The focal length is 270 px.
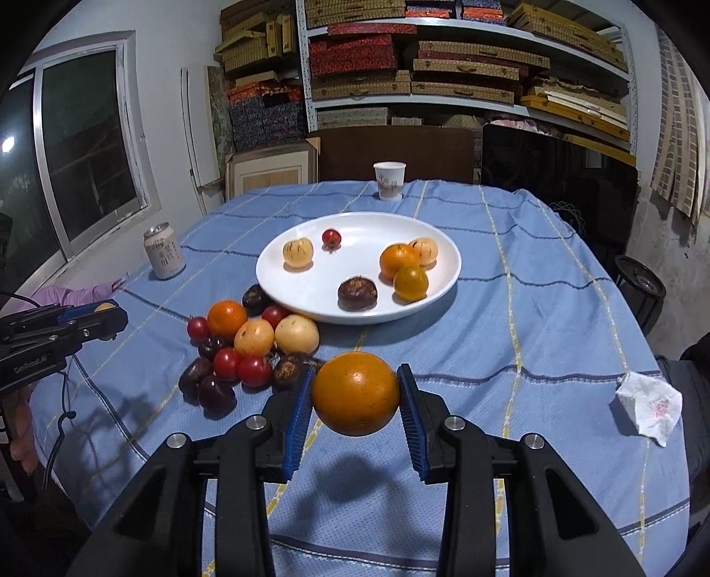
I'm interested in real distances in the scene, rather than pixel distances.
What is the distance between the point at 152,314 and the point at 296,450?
1.247 feet

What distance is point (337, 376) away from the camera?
106mm

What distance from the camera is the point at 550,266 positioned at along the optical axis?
0.338m

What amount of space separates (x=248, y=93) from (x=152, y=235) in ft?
5.135

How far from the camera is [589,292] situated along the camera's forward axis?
27.2cm

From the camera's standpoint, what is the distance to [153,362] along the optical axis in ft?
0.823

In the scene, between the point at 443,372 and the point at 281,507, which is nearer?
the point at 281,507

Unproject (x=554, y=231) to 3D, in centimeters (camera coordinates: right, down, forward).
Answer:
(39.3, -14.0, 42.5)

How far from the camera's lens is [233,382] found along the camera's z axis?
0.760ft

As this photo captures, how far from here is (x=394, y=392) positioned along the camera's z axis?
108 millimetres

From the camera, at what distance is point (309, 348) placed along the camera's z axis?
0.806ft

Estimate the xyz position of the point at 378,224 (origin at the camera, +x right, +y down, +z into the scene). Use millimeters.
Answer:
(35, -124, 425)

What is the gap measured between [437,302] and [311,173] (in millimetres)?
1314

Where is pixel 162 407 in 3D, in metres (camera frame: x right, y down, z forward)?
(-0.191, 0.103, 0.203)

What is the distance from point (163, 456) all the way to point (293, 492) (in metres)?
0.129

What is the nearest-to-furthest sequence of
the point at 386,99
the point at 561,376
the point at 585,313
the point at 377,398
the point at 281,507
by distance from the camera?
the point at 377,398
the point at 281,507
the point at 561,376
the point at 585,313
the point at 386,99

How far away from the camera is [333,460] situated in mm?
172

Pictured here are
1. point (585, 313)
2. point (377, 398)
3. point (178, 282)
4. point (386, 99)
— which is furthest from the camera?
point (386, 99)

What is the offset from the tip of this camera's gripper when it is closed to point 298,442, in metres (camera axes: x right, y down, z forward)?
(-0.021, 0.011, -0.047)

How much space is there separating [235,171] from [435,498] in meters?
1.807

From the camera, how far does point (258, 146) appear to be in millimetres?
1474

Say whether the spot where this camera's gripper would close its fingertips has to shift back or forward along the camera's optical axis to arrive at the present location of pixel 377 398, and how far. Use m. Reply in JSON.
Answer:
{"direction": "back", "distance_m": 0.025}

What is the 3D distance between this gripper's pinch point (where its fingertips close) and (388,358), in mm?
122

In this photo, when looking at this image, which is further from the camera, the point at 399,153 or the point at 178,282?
the point at 399,153

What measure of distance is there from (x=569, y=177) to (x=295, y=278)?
4.683ft

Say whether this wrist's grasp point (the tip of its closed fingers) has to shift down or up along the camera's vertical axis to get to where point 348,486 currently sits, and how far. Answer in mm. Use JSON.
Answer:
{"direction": "down", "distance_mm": 88}

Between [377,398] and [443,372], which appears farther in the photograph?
[443,372]
